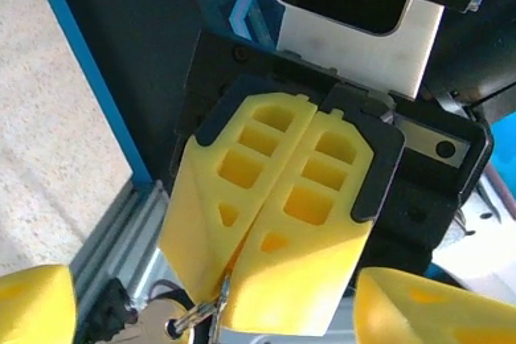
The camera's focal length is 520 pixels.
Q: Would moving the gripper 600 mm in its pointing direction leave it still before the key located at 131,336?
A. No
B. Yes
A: A.
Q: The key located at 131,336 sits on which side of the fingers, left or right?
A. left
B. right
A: A.
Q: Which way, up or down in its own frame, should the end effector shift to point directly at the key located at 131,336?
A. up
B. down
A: B.
